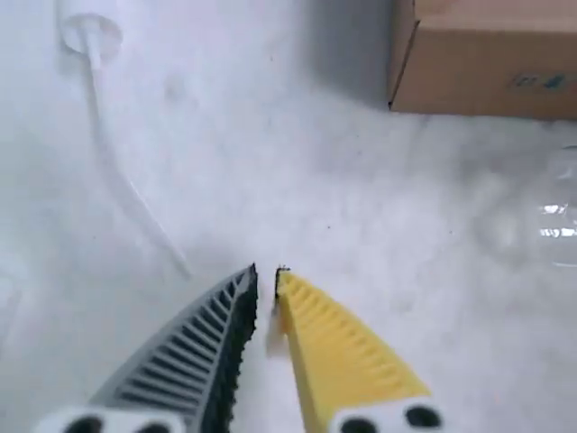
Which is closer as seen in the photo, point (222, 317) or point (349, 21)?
point (222, 317)

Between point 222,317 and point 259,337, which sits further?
point 259,337

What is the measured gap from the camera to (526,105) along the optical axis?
0.521 feet

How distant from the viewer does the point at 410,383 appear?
0.09 metres

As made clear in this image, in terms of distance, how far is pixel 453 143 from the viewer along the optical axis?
6.69 inches

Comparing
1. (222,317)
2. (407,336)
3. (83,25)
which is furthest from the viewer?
(83,25)

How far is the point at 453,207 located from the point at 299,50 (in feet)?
0.32

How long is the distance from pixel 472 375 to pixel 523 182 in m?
0.08

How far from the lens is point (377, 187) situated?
0.552ft

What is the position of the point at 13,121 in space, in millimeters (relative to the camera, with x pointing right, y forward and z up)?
(-128, 189, 44)

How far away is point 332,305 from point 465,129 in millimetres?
103

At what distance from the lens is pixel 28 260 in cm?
17.2

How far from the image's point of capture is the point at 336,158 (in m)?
0.17

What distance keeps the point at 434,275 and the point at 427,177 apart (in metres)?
0.04

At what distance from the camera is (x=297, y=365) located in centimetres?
10.0

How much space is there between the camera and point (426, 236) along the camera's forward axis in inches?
6.35

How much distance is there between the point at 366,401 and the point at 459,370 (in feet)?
0.27

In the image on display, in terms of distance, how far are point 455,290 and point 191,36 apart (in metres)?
0.16

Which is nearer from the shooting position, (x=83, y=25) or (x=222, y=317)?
(x=222, y=317)

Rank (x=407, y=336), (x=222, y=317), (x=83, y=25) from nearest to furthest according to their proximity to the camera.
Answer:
1. (x=222, y=317)
2. (x=407, y=336)
3. (x=83, y=25)

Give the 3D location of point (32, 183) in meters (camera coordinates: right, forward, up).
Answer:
(-0.114, 0.181, 0.015)

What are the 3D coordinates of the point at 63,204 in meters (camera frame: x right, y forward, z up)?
(-0.098, 0.177, 0.005)

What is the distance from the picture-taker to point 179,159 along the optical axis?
178 millimetres
